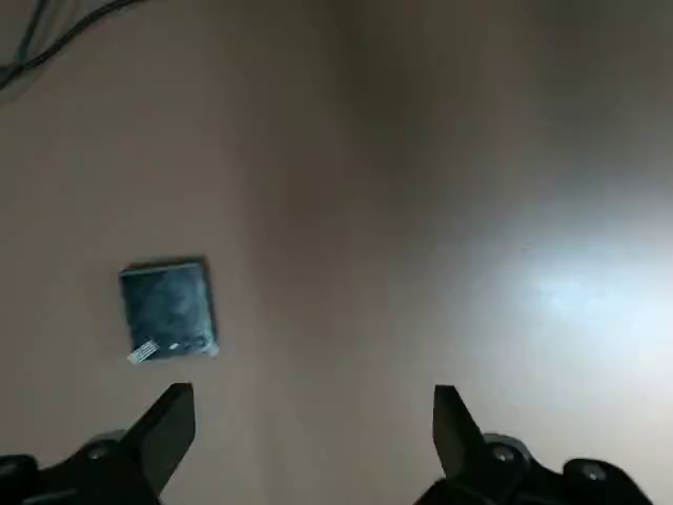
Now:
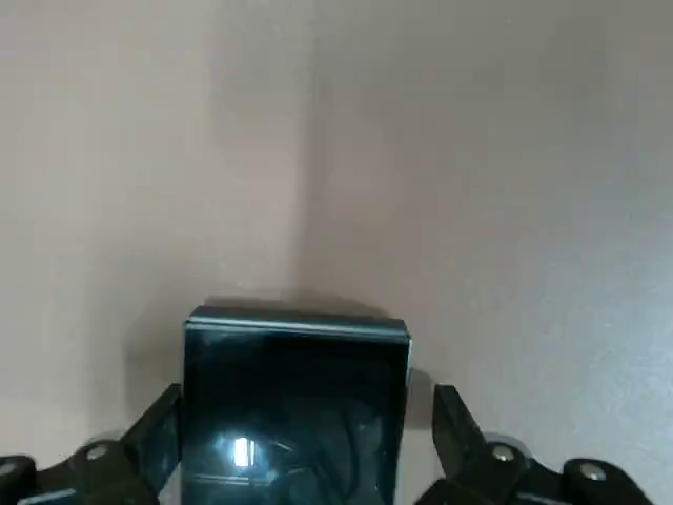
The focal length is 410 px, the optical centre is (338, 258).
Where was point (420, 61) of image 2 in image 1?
[192, 164]
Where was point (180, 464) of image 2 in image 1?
on the gripper
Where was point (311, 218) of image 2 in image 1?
[165, 227]
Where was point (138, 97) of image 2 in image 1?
[91, 195]
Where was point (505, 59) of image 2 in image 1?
[222, 158]
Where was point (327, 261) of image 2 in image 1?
[174, 241]
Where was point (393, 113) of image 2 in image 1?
[186, 184]
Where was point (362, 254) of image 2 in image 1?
[186, 236]
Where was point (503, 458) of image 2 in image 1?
on the gripper
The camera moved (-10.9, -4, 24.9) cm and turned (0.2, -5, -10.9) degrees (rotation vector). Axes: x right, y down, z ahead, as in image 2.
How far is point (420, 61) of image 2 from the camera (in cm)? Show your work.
Match in image 1: (192, 164)
Lens distortion: small
With the camera's turn undone = (192, 164) rotated by (-0.2, 5, 10.9) degrees = (251, 146)
Disparity in x = 251 - 420 = -169 px
Pixels from centre = 251 - 338 = -87 px
Depth = (focal length * move right - pixels from centre * move ahead) / disparity = (410 * (-10.9) - (-87) * 24.9) / (-169) = (-4469 - (-2166.3)) / (-169) = -2302.7 / (-169) = 13.6 cm
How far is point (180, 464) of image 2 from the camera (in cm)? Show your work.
Match in image 1: it moves with the camera, so can't triangulate
Estimated depth: about 13.1 cm
